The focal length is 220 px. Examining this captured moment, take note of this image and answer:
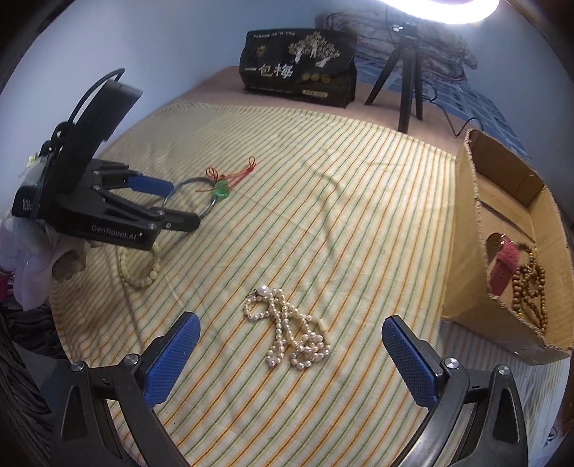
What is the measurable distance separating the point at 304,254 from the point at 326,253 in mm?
18

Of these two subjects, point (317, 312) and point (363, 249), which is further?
point (363, 249)

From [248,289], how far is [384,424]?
0.145 m

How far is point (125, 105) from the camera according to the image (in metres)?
0.087

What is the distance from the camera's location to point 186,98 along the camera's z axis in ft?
1.369

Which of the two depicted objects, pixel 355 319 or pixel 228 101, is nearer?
pixel 355 319

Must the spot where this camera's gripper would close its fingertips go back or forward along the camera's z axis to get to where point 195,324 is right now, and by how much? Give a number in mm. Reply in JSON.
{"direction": "back", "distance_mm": 29}

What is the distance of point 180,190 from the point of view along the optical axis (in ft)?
0.757

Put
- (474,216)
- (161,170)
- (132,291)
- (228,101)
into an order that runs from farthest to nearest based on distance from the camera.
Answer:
(228,101) > (161,170) > (132,291) > (474,216)

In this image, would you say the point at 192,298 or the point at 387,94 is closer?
the point at 192,298

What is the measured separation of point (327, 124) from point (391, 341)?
0.298m

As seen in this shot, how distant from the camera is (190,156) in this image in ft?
0.872

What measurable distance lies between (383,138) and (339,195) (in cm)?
14.6

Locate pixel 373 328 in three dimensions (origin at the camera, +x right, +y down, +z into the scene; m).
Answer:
(0.061, 0.057, 0.143)

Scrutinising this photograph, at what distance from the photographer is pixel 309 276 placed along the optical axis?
0.551ft

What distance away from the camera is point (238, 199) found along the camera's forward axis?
0.214 metres

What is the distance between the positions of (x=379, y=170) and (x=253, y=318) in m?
0.206

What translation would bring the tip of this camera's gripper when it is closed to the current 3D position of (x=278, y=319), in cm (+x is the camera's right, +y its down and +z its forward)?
(-0.8, 1.3, 2.1)

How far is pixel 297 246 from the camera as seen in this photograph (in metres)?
0.182

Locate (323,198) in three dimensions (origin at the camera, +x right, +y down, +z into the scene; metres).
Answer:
(0.033, -0.049, 0.207)

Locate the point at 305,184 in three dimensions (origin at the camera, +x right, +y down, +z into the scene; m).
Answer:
(0.017, -0.066, 0.218)

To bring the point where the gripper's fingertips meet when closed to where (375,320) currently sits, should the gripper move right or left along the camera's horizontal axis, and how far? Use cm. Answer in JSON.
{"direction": "right", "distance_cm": 6.2}

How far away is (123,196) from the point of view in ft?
0.789

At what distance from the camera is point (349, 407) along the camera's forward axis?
116mm

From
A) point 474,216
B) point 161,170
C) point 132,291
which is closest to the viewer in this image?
point 474,216

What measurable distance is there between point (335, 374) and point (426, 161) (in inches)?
10.84

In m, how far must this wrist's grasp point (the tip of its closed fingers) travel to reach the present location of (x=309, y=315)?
0.028
